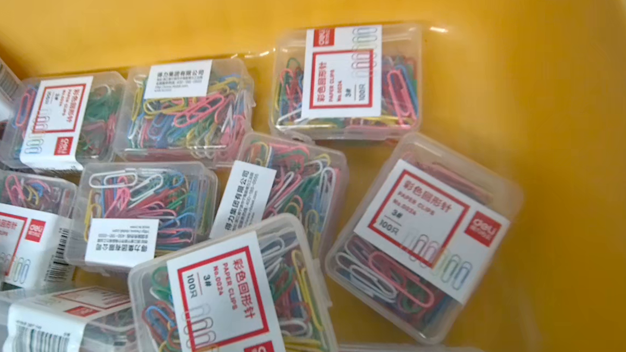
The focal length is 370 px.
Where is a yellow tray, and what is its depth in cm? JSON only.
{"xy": [614, 314], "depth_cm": 11.1}
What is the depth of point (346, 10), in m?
0.181
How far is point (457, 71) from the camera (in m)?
0.172
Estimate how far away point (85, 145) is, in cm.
19.3
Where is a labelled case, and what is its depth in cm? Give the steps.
Location: (411, 260)
Edges: (376, 310), (472, 160)
Span in the image = sqrt((472 - 376)^2 + (310 - 160)^2) = 178 px
True span ≈ 6.9 cm
Depth = focal length * true span / span in the image = 370 * 6.9 / 178 = 14.3 cm
